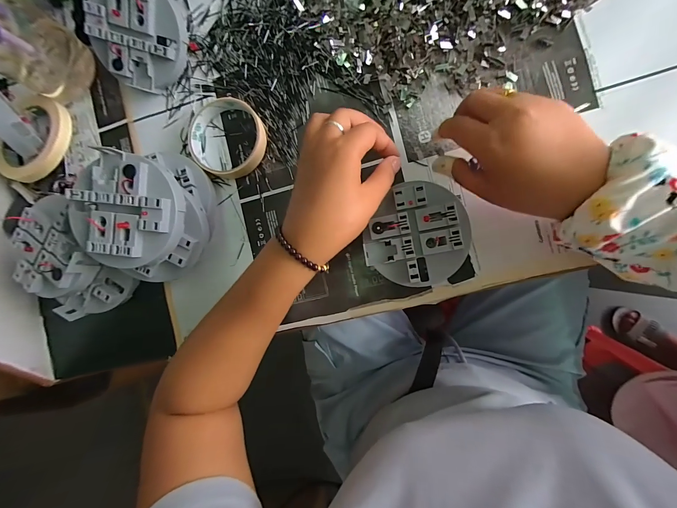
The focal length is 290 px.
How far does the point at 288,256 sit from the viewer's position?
0.702ft

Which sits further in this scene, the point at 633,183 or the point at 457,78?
the point at 457,78

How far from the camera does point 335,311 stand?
321 millimetres

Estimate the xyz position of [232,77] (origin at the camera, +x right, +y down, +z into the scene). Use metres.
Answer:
(-0.120, -0.200, 0.323)

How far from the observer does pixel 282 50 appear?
1.015 ft

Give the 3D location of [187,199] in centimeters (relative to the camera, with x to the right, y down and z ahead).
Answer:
(-14.3, -5.1, 26.9)

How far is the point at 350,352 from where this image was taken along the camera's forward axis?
1.430ft

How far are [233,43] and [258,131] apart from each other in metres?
0.11

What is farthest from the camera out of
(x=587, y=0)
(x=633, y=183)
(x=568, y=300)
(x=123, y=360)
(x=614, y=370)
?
(x=614, y=370)

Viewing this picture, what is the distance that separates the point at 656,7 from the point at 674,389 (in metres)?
0.54

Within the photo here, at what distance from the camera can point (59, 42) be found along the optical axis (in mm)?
324

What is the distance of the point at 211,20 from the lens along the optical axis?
32.8 cm

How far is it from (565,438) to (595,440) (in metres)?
0.02

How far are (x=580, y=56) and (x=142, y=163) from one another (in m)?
0.42

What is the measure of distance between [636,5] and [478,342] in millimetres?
400

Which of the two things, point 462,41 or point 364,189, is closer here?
point 364,189

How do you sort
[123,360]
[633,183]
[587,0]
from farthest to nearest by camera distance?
[123,360] > [587,0] > [633,183]

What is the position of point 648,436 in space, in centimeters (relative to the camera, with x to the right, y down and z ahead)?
(50.1, 29.4, 46.1)

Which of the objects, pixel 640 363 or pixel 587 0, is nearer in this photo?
pixel 587 0

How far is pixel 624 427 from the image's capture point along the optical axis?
478 millimetres

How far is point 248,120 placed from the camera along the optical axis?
324 mm

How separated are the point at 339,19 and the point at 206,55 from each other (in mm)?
155

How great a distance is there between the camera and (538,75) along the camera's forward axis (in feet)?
0.91
